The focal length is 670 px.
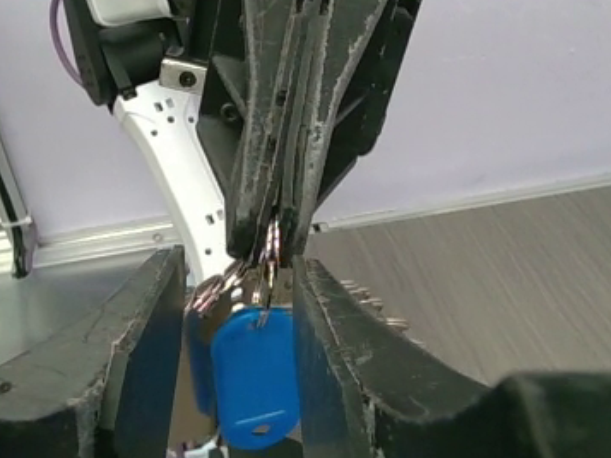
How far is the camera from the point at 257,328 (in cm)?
15.5

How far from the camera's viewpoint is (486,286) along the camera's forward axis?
0.759 metres

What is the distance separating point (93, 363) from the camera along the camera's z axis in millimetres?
83

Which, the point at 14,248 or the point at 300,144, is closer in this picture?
the point at 300,144

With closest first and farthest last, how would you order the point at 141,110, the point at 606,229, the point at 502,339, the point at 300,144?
the point at 300,144
the point at 141,110
the point at 502,339
the point at 606,229

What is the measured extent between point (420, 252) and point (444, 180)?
17.3 centimetres

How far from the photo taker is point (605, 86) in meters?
0.894

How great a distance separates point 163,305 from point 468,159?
0.852 meters

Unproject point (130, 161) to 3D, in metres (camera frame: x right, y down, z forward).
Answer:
(-0.212, -0.082, 0.796)

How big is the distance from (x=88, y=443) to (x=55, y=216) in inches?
32.18

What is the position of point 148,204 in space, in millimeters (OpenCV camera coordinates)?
(-201, -32, 839)

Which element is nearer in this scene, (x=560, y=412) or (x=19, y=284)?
(x=560, y=412)

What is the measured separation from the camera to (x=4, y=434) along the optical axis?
0.044m

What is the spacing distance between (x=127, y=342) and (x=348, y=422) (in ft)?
0.117

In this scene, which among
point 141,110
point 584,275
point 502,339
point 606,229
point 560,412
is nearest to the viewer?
point 560,412

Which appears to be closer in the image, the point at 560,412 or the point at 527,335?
the point at 560,412

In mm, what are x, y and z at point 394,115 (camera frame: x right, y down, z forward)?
(112, -145, 857)

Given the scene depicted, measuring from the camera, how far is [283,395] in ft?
0.543

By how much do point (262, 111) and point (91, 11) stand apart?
0.396 metres

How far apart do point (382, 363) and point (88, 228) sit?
2.644ft

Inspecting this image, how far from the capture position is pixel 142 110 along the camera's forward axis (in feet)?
1.743

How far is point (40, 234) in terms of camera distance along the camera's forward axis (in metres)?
0.829

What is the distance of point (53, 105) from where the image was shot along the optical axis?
28.69 inches
